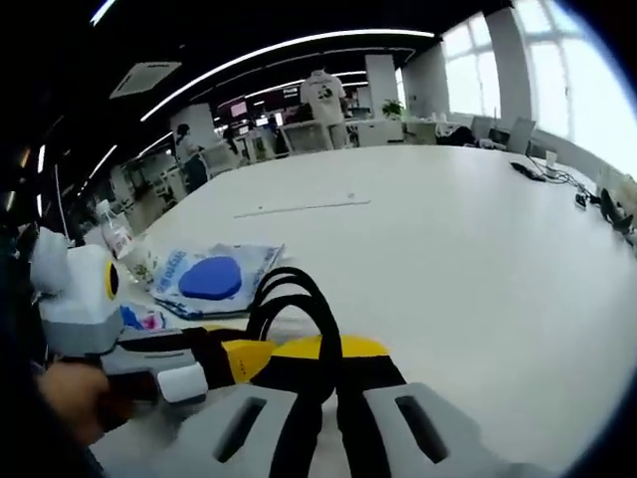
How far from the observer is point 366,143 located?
2.712m

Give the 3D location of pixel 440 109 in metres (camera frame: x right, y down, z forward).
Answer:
(2.454, -2.922, 3.420)

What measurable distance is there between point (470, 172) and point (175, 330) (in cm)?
68.7

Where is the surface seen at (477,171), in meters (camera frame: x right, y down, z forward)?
(0.438, -0.208, 0.478)

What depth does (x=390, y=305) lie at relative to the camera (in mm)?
194

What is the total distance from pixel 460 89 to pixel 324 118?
2.759 metres

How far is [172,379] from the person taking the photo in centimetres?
7.1

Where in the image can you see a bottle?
(118, 237)

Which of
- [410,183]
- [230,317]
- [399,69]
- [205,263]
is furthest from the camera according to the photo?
[399,69]

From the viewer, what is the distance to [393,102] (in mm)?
2789

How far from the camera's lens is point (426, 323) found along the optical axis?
0.552ft

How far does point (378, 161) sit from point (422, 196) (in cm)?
30.0

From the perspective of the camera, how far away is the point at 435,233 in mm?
276

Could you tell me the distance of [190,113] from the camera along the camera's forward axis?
4076 millimetres

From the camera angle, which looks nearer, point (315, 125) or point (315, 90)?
point (315, 125)

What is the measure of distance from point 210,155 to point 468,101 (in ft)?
13.868

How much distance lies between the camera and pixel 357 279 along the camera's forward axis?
232 mm

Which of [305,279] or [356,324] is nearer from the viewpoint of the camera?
[305,279]
